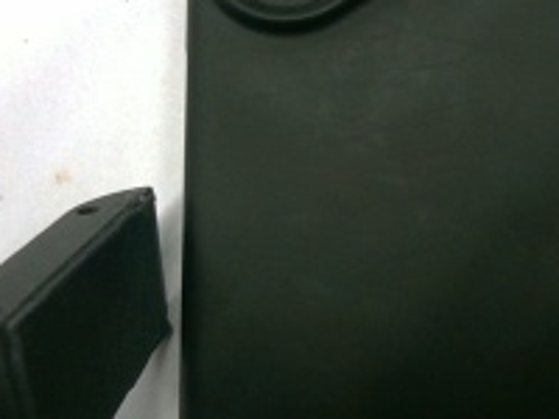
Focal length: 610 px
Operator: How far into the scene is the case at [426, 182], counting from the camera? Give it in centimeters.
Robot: 8.4 centimeters
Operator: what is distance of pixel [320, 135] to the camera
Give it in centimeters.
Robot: 8.7 centimeters
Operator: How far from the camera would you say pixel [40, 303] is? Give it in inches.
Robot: 2.6 inches
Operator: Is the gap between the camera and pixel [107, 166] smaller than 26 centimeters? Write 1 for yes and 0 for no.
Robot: 1
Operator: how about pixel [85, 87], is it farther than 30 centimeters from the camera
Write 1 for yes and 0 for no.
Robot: 0
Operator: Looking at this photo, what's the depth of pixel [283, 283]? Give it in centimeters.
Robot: 8.6 centimeters
